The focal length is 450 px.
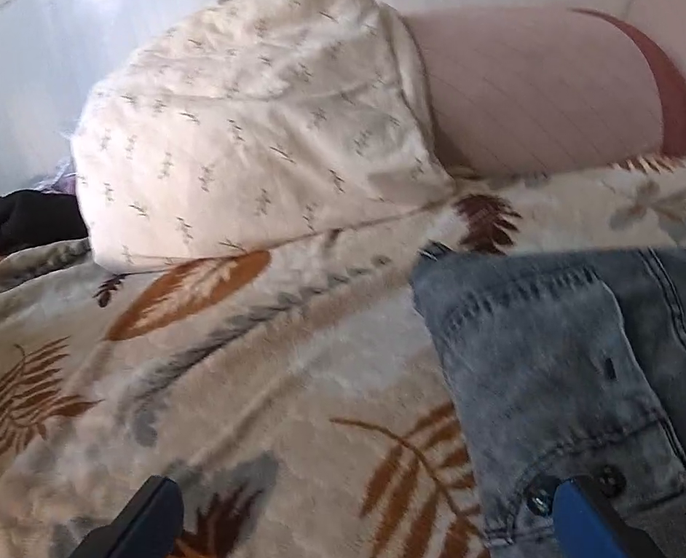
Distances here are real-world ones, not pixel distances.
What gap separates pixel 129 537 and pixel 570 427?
0.145 meters

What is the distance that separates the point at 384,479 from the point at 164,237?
1.030 ft

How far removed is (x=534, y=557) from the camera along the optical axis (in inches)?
4.26

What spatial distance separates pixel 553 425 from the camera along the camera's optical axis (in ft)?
0.475

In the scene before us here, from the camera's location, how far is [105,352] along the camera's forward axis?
1.088 ft

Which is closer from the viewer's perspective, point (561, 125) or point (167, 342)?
point (167, 342)

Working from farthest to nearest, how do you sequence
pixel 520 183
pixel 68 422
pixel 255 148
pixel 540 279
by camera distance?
pixel 520 183 > pixel 255 148 > pixel 68 422 > pixel 540 279

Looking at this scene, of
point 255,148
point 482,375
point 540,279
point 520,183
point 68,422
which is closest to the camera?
point 482,375

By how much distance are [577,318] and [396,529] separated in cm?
12.4

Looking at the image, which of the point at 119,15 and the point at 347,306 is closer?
the point at 347,306

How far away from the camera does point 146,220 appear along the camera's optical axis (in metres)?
0.408

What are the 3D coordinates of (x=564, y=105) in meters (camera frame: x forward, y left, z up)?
(0.478, -0.266, 0.225)

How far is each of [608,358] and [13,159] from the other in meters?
1.019

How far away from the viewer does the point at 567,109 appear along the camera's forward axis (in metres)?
0.479

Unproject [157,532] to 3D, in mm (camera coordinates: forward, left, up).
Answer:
(84, 43, -56)

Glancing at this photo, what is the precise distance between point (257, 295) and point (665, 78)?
0.621 metres

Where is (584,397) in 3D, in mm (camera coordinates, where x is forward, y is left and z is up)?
(150, -92, -43)

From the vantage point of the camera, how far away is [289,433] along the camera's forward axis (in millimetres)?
236

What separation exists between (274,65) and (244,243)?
0.189 m

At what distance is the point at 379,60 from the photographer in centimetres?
45.2

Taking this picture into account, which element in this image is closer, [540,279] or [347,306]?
[540,279]

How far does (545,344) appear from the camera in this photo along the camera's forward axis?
17.2 cm

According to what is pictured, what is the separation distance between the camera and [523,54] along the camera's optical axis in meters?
0.477
